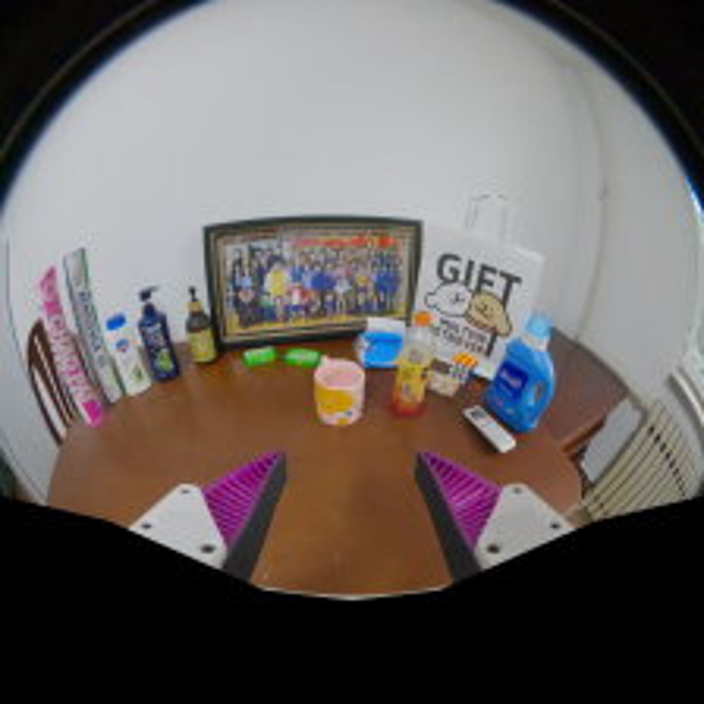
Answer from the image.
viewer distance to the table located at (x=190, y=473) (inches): 15
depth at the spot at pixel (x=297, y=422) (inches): 21
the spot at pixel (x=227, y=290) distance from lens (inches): 27
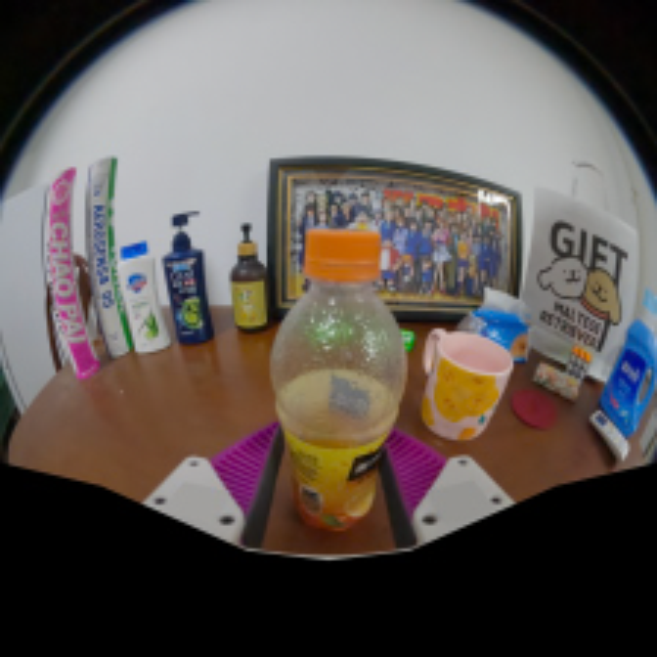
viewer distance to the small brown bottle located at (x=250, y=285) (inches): 18
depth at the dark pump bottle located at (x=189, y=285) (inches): 15
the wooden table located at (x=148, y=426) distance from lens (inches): 10
